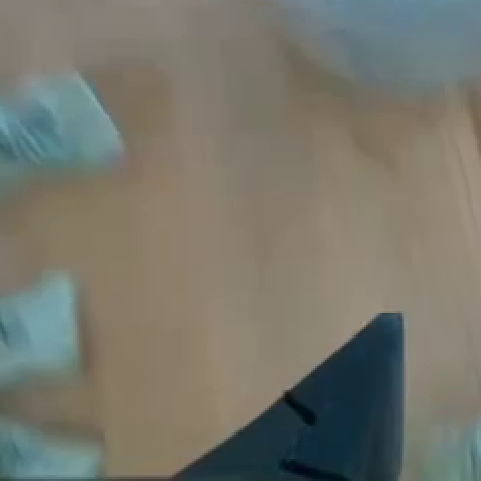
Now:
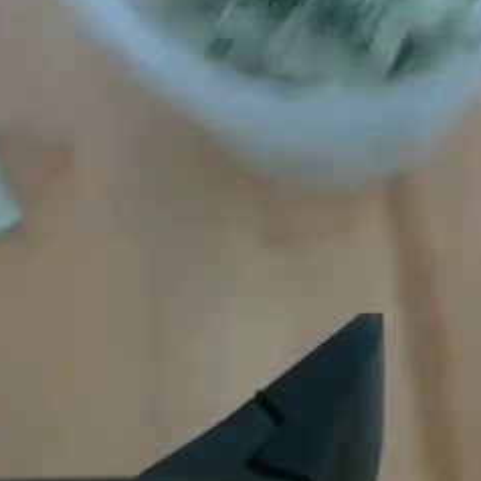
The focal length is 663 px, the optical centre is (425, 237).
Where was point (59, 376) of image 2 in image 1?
[175, 291]
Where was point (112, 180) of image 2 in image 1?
[206, 107]
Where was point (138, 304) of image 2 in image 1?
[241, 220]
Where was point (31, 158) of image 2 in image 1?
[130, 93]
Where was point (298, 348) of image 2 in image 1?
[396, 252]
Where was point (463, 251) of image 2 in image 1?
out of view
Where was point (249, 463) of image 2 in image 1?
on the gripper
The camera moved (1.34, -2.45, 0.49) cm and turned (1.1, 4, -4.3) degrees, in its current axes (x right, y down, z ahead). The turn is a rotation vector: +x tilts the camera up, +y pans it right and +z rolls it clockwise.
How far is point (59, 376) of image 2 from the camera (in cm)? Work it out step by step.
Match in image 1: (175, 291)
Lens distortion: small
Corrected for the turn = (175, 291) rotated by (-1.1, -4, 4.3) degrees = (116, 284)
Disparity in y = 284 - 376 = -92 px
Pixels from centre = 284 - 237 = 47 px
Depth = (focal length * move down - pixels from centre * move ahead) / disparity = (663 * (-2.45) - 47 * 0.49) / (-92) = (-1624.35 - 23.03) / (-92) = -1647.38 / (-92) = 17.9 cm
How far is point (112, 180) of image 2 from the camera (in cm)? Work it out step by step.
Match in image 1: (206, 107)
Lens distortion: small
Corrected for the turn = (206, 107) rotated by (-1.1, -4, 4.3) degrees = (165, 99)
Disparity in y = 99 - 180 = -81 px
Pixels from centre = 99 - 237 = -138 px
Depth = (focal length * move down - pixels from centre * move ahead) / disparity = (663 * (-2.45) - (-138) * 0.49) / (-81) = (-1624.35 - (-67.62)) / (-81) = -1556.73 / (-81) = 19.2 cm
